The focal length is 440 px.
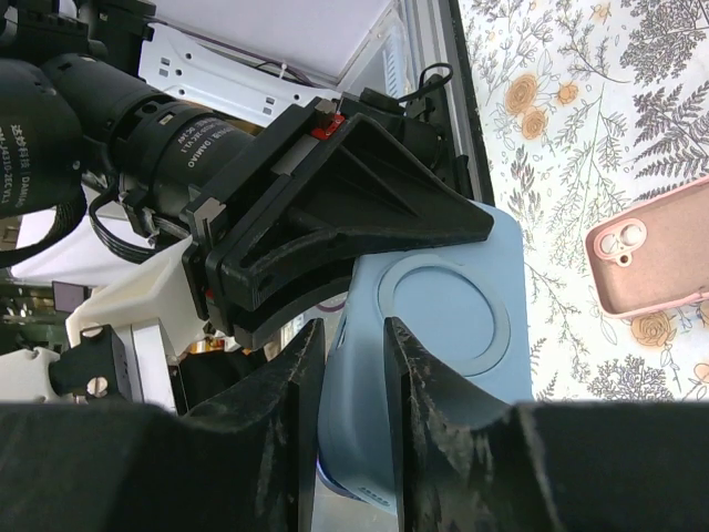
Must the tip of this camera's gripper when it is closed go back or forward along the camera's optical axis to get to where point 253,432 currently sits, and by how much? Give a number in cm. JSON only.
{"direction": "back", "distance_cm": 9.6}

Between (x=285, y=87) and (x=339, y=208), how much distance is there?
310 mm

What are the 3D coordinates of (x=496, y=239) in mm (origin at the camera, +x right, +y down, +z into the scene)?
(65, -14, 203)

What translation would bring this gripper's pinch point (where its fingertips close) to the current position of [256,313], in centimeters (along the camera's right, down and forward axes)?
(-4.1, -0.2, 3.1)

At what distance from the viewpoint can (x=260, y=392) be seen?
0.269ft

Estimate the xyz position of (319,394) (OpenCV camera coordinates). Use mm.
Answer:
(-11, 35, 123)

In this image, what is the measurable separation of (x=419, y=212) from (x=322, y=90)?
324 millimetres

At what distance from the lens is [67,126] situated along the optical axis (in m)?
0.159

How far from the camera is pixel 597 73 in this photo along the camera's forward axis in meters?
0.362

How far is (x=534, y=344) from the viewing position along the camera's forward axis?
388mm

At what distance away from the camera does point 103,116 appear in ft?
0.582

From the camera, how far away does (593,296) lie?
34.5cm

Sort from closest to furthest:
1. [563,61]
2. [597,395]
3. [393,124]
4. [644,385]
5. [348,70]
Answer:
[644,385] < [597,395] < [563,61] < [393,124] < [348,70]

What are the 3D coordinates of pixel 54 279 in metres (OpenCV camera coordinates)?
(-2.009, 0.060, 2.837)

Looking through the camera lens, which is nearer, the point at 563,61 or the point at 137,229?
the point at 137,229

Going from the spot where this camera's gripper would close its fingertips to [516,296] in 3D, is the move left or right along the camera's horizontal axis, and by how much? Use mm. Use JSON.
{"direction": "right", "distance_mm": 71}

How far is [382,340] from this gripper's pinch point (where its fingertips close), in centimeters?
1.8

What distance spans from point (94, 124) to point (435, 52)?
0.493m

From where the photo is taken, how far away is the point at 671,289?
11.53 inches

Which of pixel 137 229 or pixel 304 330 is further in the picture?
pixel 137 229

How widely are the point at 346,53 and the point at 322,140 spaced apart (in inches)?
26.69

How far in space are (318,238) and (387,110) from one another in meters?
0.335

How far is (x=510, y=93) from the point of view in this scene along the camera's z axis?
0.446 metres

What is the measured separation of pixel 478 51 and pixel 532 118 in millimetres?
134

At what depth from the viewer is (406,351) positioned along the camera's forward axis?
10.6cm

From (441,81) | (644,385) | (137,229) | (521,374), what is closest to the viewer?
(521,374)

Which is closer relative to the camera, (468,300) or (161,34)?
(468,300)
